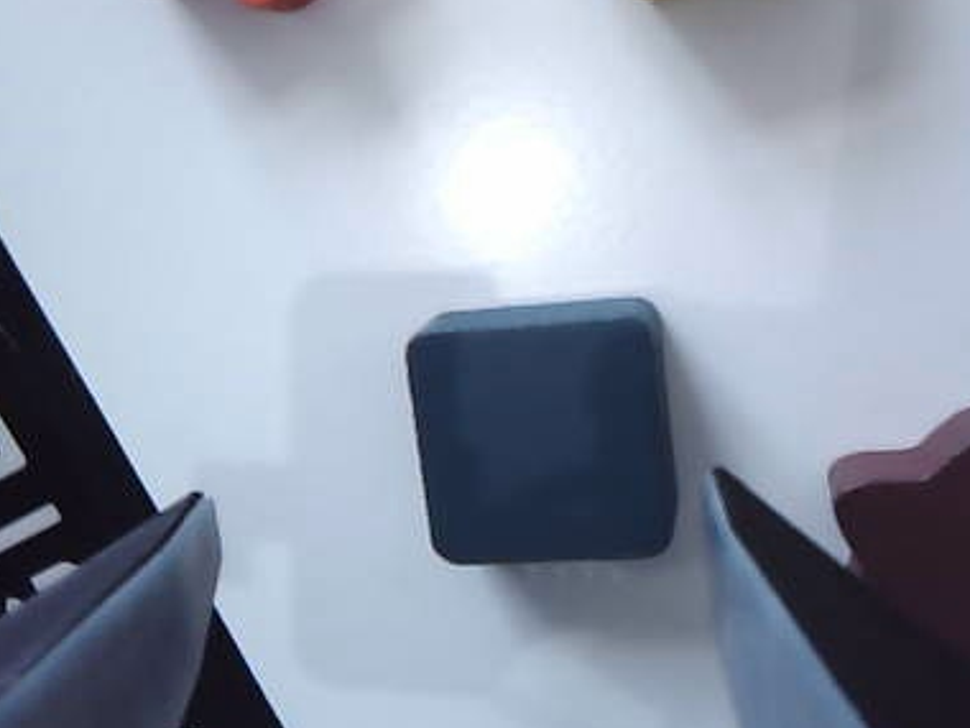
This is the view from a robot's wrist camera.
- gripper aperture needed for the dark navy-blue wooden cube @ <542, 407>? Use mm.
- 34 mm
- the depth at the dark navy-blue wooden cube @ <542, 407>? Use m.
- 0.154 m
